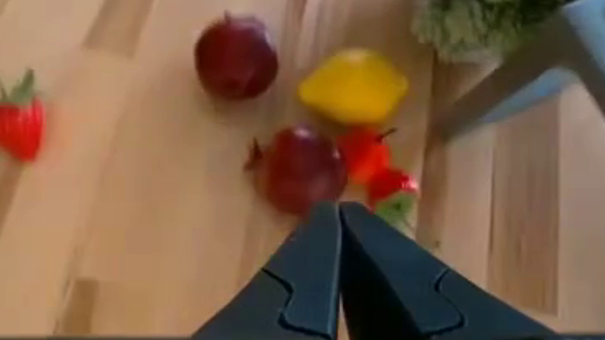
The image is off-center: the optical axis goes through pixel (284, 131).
1. What is the position of the yellow lemon expressed in the camera frame? Axes: x right, y up, z backward. Answer in meters.
(0.033, 0.022, -0.287)
